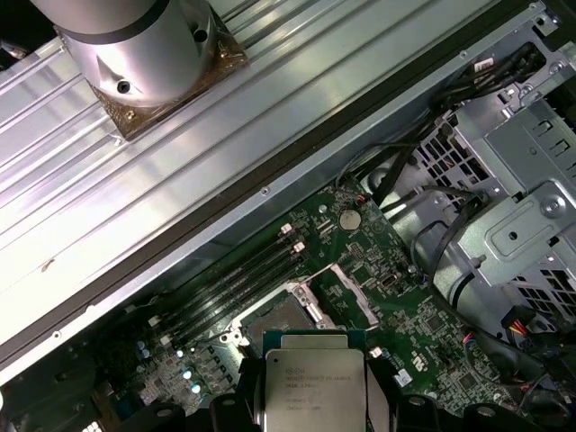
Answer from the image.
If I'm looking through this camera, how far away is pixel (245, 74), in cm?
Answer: 38.5 cm.
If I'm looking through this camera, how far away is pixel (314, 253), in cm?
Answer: 34.0 cm.
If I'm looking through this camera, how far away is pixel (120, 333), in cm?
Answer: 33.5 cm.
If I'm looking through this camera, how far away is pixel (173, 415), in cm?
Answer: 9.9 cm.
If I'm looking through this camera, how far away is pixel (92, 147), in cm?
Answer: 38.3 cm.
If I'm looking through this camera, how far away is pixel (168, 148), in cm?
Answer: 37.9 cm.
